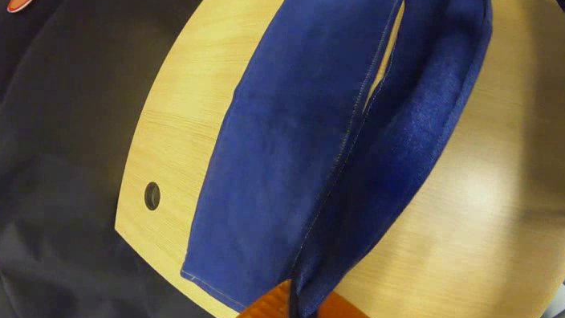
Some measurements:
Measured from the camera, the spot at pixel (180, 91) is 51.8 cm away.
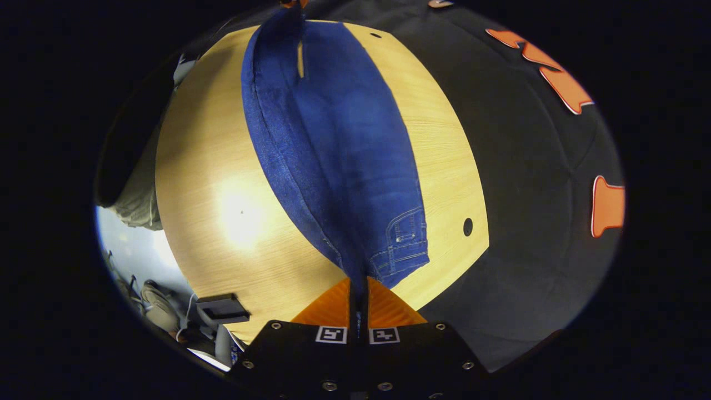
Measured from the camera, the spot at pixel (313, 222) is 21.7 cm away.
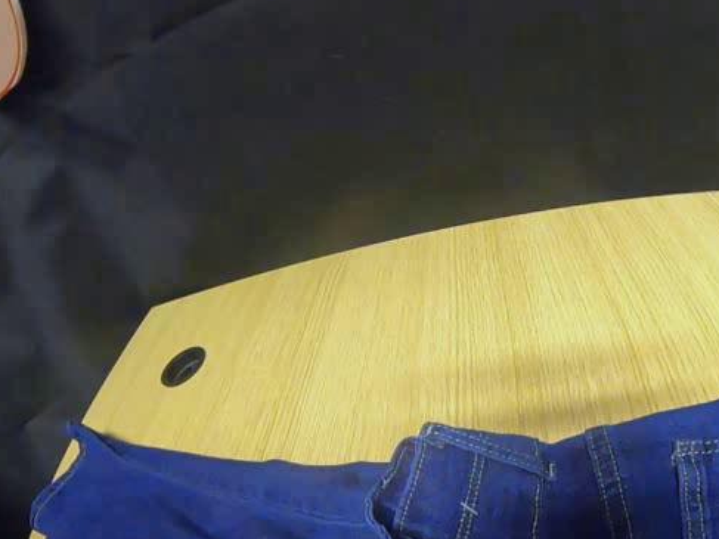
Measured from the camera, the spot at pixel (349, 499) is 21.5 cm away.
